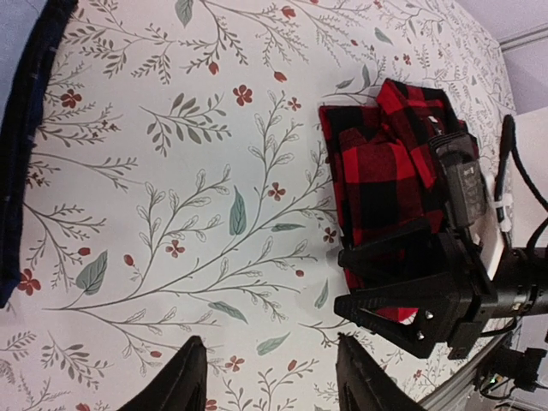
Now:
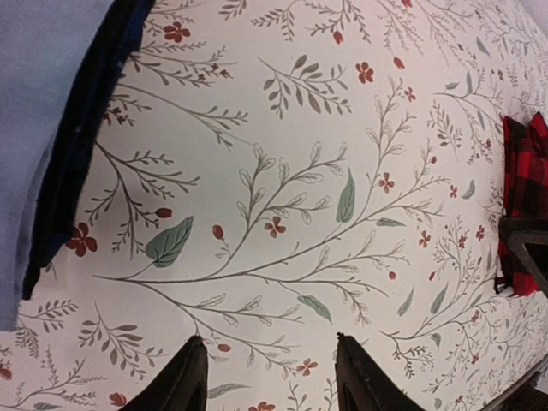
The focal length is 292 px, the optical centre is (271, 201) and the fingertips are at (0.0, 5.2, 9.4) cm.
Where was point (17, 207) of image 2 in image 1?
out of view
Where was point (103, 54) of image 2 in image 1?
[14, 135]
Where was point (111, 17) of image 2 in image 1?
[14, 103]
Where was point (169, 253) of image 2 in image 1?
[94, 283]
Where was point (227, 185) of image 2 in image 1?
[128, 221]
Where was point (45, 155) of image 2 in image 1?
out of view
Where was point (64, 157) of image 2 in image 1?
[2, 222]
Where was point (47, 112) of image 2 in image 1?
out of view
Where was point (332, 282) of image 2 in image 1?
[238, 287]
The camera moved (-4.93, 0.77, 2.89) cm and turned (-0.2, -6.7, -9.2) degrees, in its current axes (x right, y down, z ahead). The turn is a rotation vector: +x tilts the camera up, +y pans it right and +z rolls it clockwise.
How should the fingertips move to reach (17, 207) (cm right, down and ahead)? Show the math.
Same point in image 1: out of view, so can't triangulate
Depth by eye ≈ 7.2 cm
Right of the camera ≈ -8.5 cm
Down from the camera ≈ 0.2 cm
Offset = (right, down, depth) - fingertips = (-8.5, 0.2, 7.2) - (0.0, 5.2, 9.4) = (-8.5, -5.0, -2.2) cm
Between the fingers? no
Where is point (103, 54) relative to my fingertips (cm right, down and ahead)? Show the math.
Same point in image 1: (14, 135)
Lens distortion: too large to triangulate
Depth by eye ≈ 11.3 cm
Right of the camera ≈ -8.1 cm
Down from the camera ≈ -7.1 cm
Offset = (right, down, depth) - fingertips = (-8.1, -7.1, 11.3) - (0.0, 5.2, 9.4) = (-8.1, -12.3, 1.9) cm
Between the fingers? no
